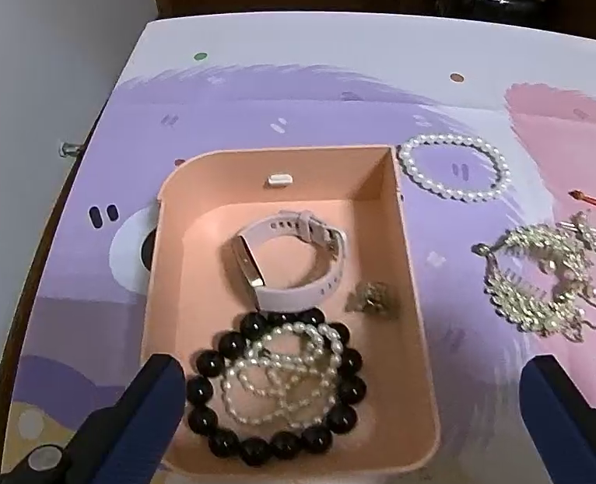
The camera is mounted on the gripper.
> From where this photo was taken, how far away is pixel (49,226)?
1063 mm, roughly.
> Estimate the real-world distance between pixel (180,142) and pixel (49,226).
Roughly 887 mm in a straight line.
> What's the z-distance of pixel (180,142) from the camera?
About 347 mm from the camera.
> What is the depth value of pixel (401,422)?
216 mm or so.
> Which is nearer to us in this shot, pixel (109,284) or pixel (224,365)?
Pixel (224,365), I think.
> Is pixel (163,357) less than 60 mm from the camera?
nope
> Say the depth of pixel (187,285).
Close to 276 mm.
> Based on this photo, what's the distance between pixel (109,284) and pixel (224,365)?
~95 mm
